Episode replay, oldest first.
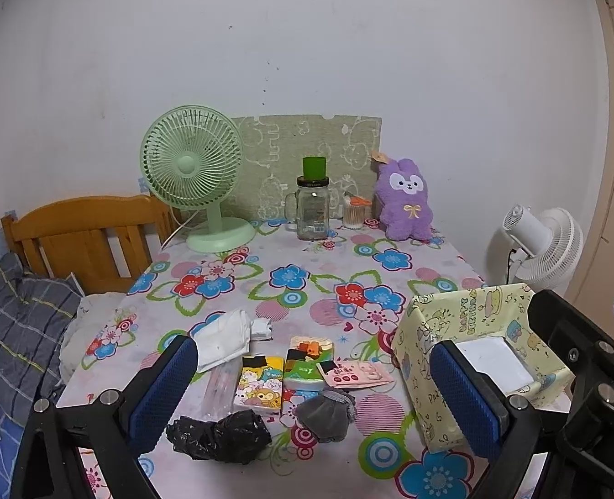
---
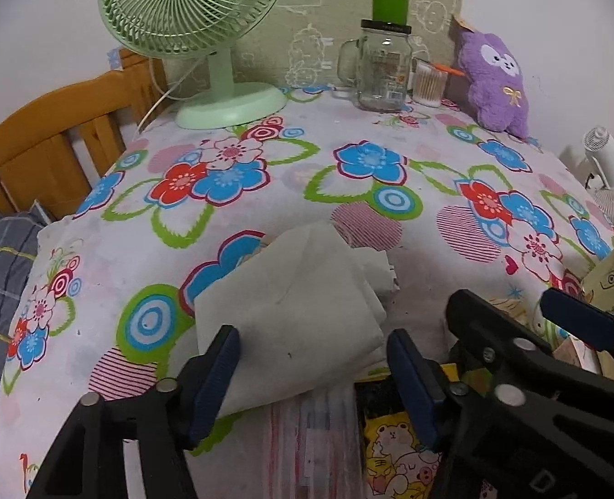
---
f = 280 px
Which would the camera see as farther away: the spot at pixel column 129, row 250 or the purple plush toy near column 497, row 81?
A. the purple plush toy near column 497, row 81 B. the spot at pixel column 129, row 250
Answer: A
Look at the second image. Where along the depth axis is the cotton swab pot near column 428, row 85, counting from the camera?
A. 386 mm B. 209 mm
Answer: A
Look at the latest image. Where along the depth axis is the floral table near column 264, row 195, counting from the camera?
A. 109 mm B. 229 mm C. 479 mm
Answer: B
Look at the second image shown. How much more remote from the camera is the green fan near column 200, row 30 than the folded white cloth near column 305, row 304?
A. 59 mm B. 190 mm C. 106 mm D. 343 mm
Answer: C
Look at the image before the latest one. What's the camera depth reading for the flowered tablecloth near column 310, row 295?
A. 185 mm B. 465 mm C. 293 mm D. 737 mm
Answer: B
